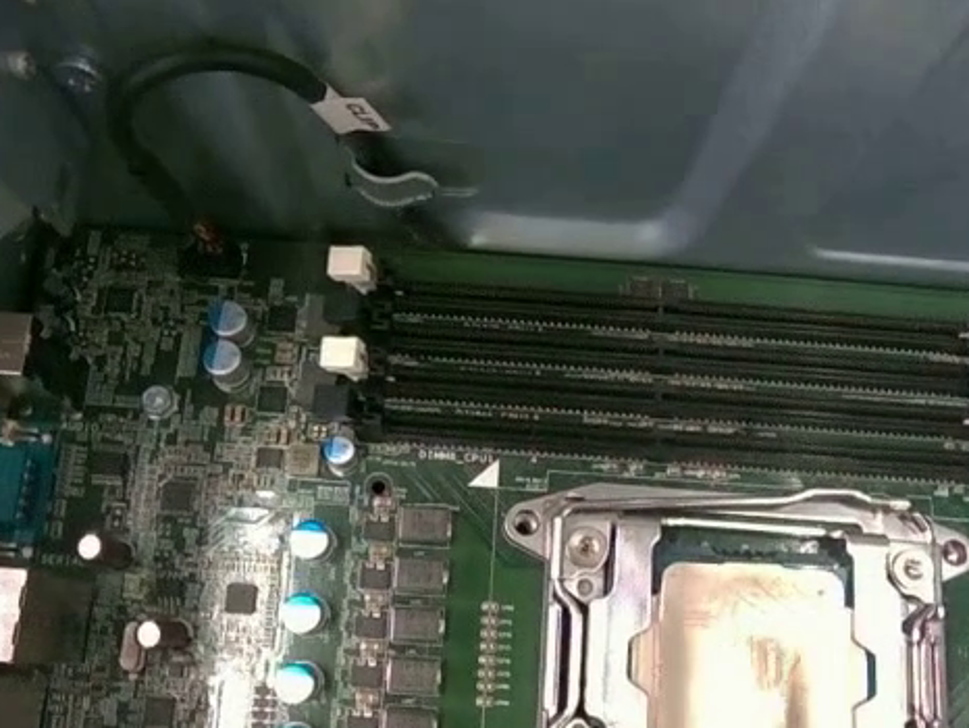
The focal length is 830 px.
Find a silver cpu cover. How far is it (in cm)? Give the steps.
Position in the image: (745, 679)
Edges: (545, 670), (945, 681)
Size in pixels = sqrt((945 - 545)^2 + (681 - 670)^2) = 400 px
Physical size: about 8.2 cm
Distance from the camera = focal length * physical size / size in pixels = 830 * 8.2 / 400 = 17.0 cm
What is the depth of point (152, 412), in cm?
17.8
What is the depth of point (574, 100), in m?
0.14
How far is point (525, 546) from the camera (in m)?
0.17
